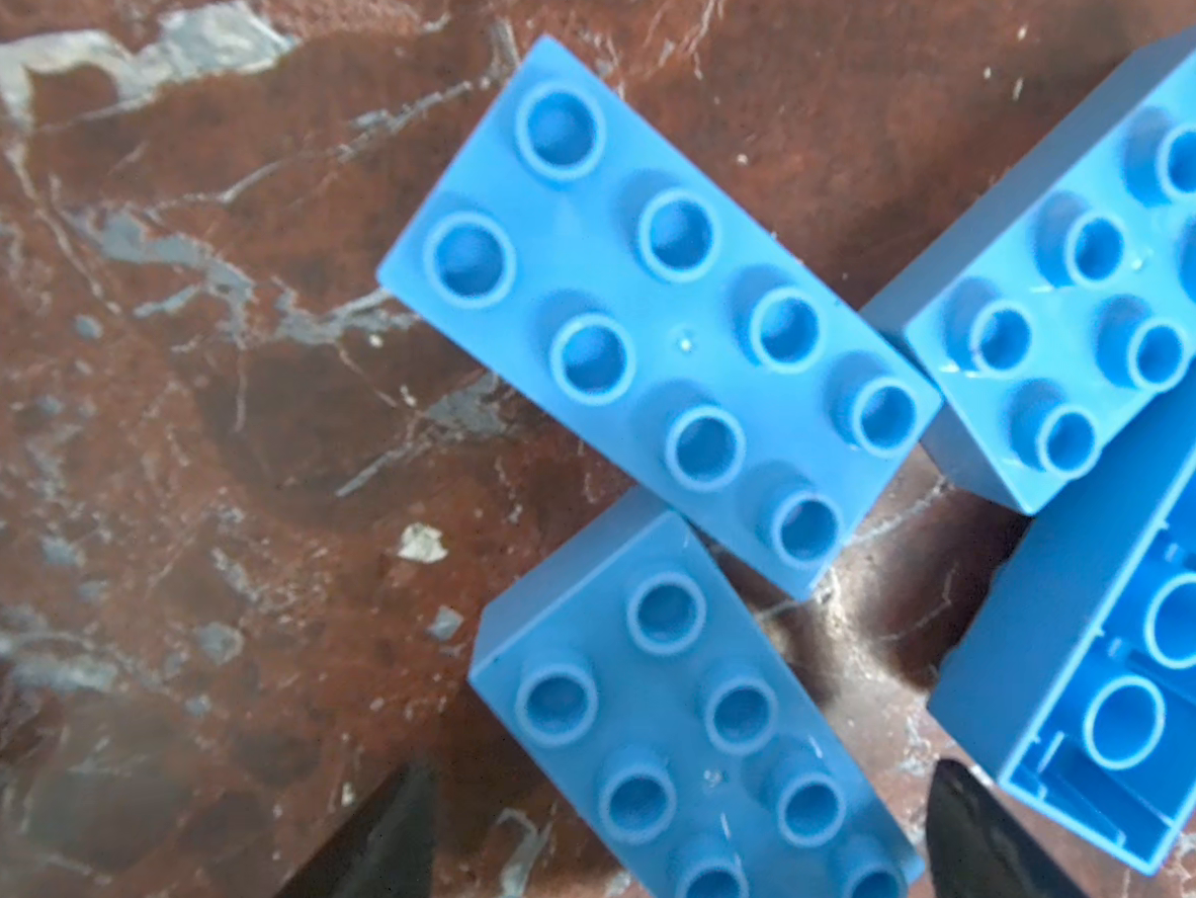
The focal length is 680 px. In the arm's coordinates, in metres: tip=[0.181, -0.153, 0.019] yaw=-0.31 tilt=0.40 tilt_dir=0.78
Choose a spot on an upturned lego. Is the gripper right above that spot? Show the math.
Upturned lego: at (1150, 632)
Going straight down, the gripper lands at: (673, 809)
Offset right in the picture: about 0.065 m
Offset up in the picture: about 0.022 m
Picture right, in the arm's axes = (cos(yaw), sin(yaw)) = (cos(-0.31), sin(-0.31)) = (0.952, -0.305)
Picture up, in the arm's axes = (-sin(yaw), cos(yaw)) = (0.305, 0.952)
Move = offset right * picture right + offset up * picture up = 0.065 * (0.952, -0.305) + 0.022 * (0.305, 0.952) = (0.069, 0.001) m
Goal = tip + move = (0.181, -0.153) + (0.069, 0.001) = (0.250, -0.152) m
Length of the move = sqrt(0.069^2 + 0.001^2) = 0.069 m
Lined up (within 0.02 m)? 0.069 >= 0.02, so no
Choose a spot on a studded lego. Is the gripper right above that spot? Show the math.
Studded lego: at (658, 315)
Going straight down, the gripper lands at: (673, 809)
Offset right in the picture: about -0.003 m
Offset up in the picture: about 0.063 m
Picture right, in the arm's axes = (cos(yaw), sin(yaw)) = (cos(-0.31), sin(-0.31)) = (0.952, -0.305)
Picture up, in the arm's axes = (-sin(yaw), cos(yaw)) = (0.305, 0.952)
Move = offset right * picture right + offset up * picture up = -0.003 * (0.952, -0.305) + 0.063 * (0.305, 0.952) = (0.016, 0.061) m
Goal = tip + move = (0.181, -0.153) + (0.016, 0.061) = (0.197, -0.092) m
Length of the move = sqrt(0.016^2 + 0.061^2) = 0.063 m
Lined up (within 0.02 m)? 0.063 >= 0.02, so no
